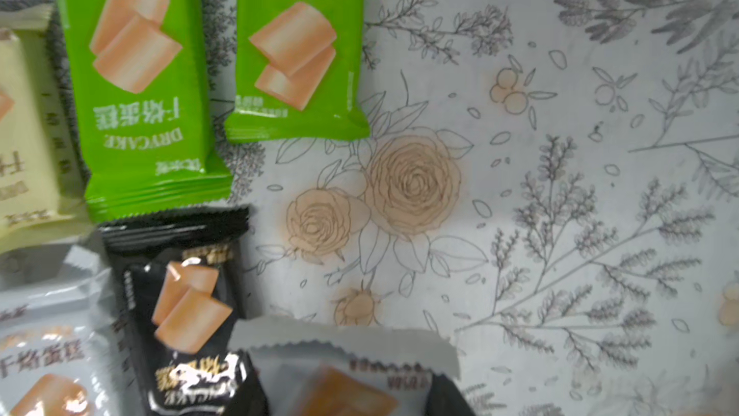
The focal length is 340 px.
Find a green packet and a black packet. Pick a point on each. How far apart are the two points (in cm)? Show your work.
Green packet: at (132, 8), depth ~ 11.3 cm
Black packet: at (189, 384), depth ~ 13.0 cm
Difference across the image ~ 12.5 cm
Depth difference = 13.0 - 11.3 = 1.7 cm
Distance = sqrt(difference across the image**2 + depth difference**2) = sqrt(12.5**2 + 1.7**2) = 12.6 cm
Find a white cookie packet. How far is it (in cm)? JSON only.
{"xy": [43, 333], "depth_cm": 12.6}
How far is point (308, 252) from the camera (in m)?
0.143
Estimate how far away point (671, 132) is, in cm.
14.4
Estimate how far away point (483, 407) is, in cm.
15.6
